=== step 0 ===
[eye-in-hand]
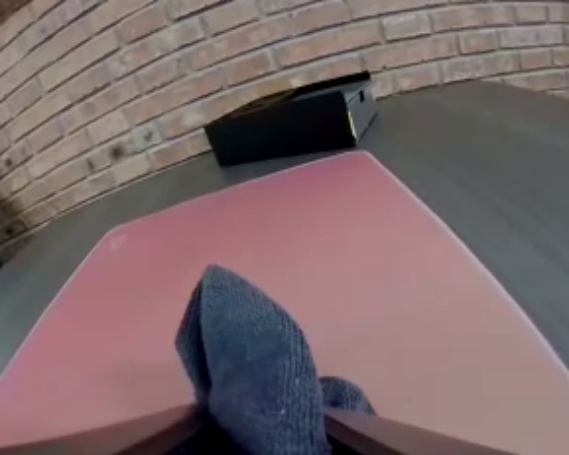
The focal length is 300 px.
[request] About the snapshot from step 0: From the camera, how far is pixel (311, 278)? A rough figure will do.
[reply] approx. 8 inches
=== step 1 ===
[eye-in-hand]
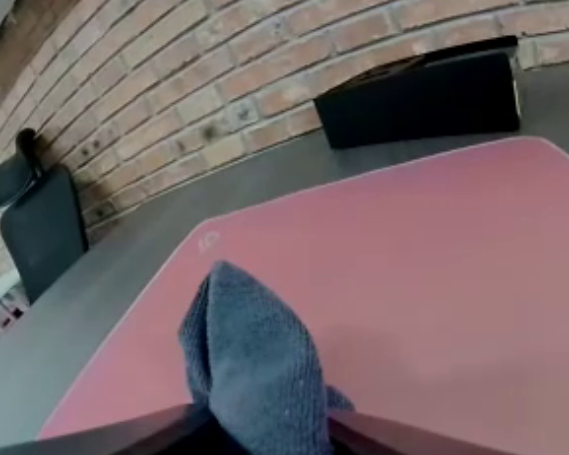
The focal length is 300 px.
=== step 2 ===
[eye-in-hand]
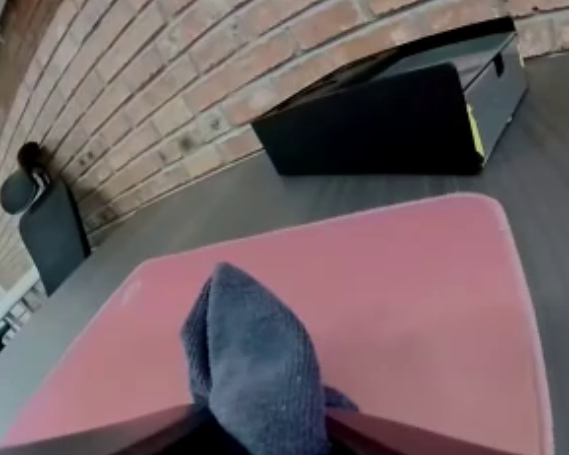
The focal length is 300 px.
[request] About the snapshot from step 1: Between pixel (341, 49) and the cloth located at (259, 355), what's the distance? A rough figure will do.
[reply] approx. 23 inches
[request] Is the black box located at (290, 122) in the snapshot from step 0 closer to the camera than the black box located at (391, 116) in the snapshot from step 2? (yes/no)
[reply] no
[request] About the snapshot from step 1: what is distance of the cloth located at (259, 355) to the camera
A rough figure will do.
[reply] approx. 3 inches
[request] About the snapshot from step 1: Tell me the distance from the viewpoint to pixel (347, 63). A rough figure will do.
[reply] approx. 21 inches
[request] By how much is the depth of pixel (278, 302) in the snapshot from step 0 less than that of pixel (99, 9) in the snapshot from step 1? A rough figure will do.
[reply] 14 inches
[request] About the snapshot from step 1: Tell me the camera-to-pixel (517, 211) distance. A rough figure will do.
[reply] approx. 7 inches
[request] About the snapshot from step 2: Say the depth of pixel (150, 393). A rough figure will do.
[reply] approx. 7 inches
